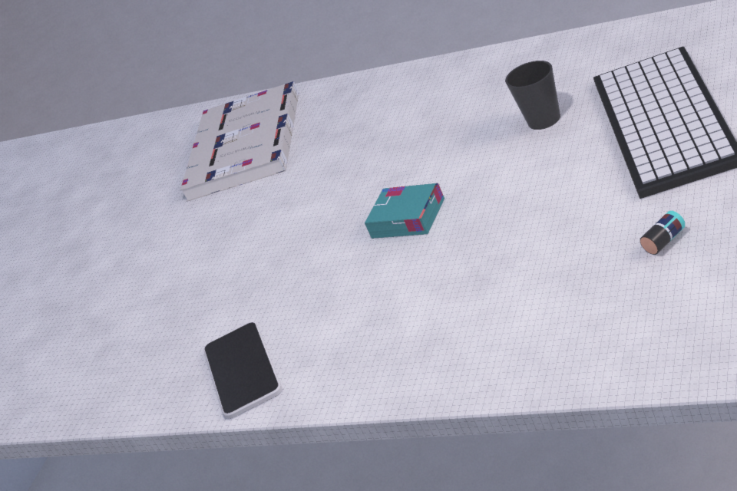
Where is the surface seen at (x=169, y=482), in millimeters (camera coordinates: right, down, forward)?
(-400, 477, 2450)

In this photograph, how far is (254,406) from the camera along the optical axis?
142.4 cm

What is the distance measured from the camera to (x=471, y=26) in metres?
3.569

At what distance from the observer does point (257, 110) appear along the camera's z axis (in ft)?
6.536

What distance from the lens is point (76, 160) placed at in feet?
7.079

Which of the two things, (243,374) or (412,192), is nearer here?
(243,374)

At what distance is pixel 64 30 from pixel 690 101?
3.763 metres

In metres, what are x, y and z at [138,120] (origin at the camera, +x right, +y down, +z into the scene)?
(-0.414, -0.225, 2.195)

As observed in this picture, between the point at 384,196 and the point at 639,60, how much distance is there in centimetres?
40.7

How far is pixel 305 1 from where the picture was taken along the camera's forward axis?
4192mm

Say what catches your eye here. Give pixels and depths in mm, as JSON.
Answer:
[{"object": "battery", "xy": [662, 232], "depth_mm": 1366}, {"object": "phone", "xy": [242, 370], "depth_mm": 1476}]

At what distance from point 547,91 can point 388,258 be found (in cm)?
31.8

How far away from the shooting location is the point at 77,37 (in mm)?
4758

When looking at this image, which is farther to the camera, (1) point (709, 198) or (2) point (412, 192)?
(2) point (412, 192)

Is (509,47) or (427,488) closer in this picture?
(509,47)

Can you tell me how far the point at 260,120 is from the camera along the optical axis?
1959 millimetres

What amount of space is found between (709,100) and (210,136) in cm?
81.4

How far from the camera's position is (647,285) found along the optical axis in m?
1.340
